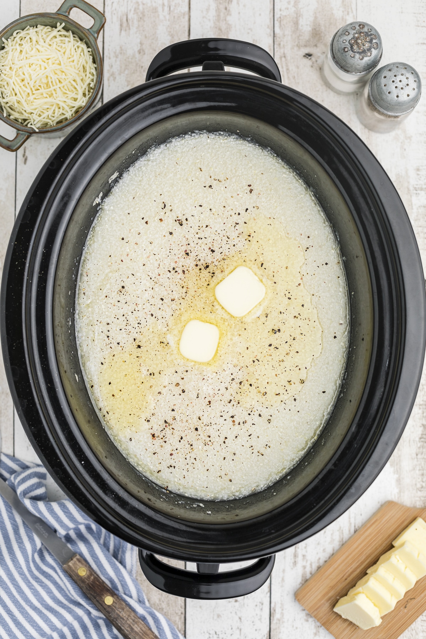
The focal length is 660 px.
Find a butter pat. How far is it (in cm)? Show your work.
Location: (240, 291)
Endpoints: (223, 307), (256, 275)
Span in the image = sqrt((256 - 223)**2 + (307 - 275)**2) = 46 px
Real span ~ 3.5 cm
Distance = focal length * real span / span in the image = 660 * 3.5 / 46 = 50.2 cm
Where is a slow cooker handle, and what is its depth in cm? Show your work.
Location: (211, 55)
Endpoints: (154, 58), (274, 60)
Span in the image = sqrt((274 - 154)**2 + (60 - 58)**2) = 120 px
Real span ~ 8.7 cm
Distance = focal length * real span / span in the image = 660 * 8.7 / 120 = 47.8 cm
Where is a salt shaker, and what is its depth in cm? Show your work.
Location: (352, 57)
Endpoints: (334, 91), (369, 24)
Span in the image = sqrt((369 - 334)**2 + (91 - 24)**2) = 76 px
Real span ~ 6.1 cm
Distance = focal length * real span / span in the image = 660 * 6.1 / 76 = 53.0 cm
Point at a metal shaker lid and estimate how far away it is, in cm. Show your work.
Location: (395, 89)
Endpoints: (377, 108), (414, 68)
Span in the image = sqrt((414 - 377)**2 + (108 - 68)**2) = 54 px
Real span ~ 4.4 cm
Distance = focal length * real span / span in the image = 660 * 4.4 / 54 = 53.8 cm
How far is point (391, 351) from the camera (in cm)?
47.5
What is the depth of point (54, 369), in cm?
48.5
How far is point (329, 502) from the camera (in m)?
0.471
